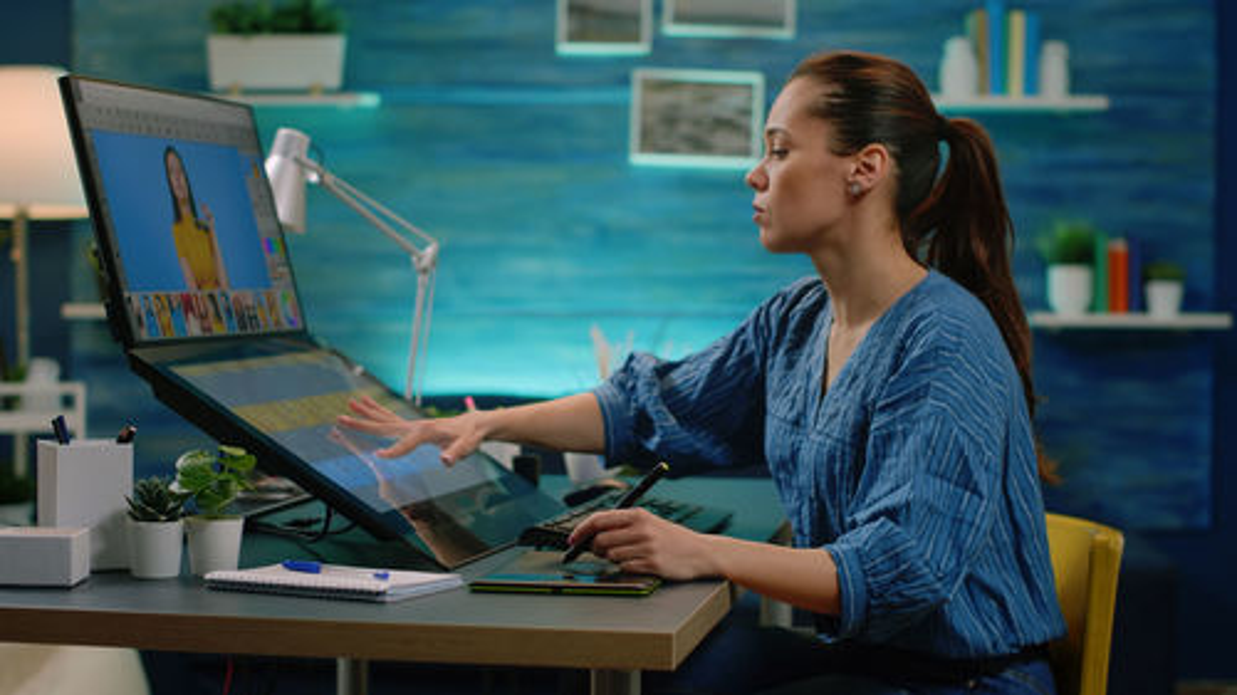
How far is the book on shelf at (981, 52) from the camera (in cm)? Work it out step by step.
Edges: (977, 7), (981, 94)
Actual span ≈ 24.4 cm
Apparent span = √((981 - 977)² + (94 - 7)²) = 87 px
Focal length ≈ 1340 px
Depth = focal length · actual span / apparent span = 1340 · 24.4 / 87 = 375.8 cm
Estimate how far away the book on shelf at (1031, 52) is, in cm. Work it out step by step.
Edges: (1033, 11), (1031, 94)
Actual span ≈ 23.1 cm
Apparent span = √((1033 - 1031)² + (94 - 11)²) = 83 px
Depth = focal length · actual span / apparent span = 1340 · 23.1 / 83 = 372.9 cm
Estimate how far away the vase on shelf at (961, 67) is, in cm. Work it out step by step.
Edges: (957, 35), (959, 99)
Actual span ≈ 17.8 cm
Apparent span = √((959 - 957)² + (99 - 35)²) = 64 px
Depth = focal length · actual span / apparent span = 1340 · 17.8 / 64 = 372.7 cm
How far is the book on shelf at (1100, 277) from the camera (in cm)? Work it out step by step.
Edges: (1099, 233), (1099, 312)
Actual span ≈ 21.7 cm
Apparent span = 312 - 233 = 79 px
Depth = focal length · actual span / apparent span = 1340 · 21.7 / 79 = 368.1 cm
